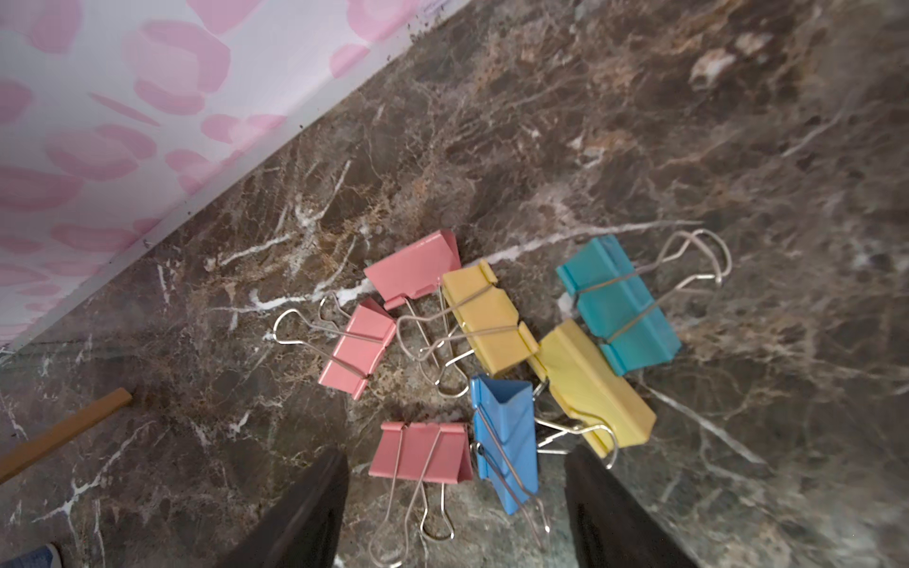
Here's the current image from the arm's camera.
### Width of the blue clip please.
2.8 centimetres

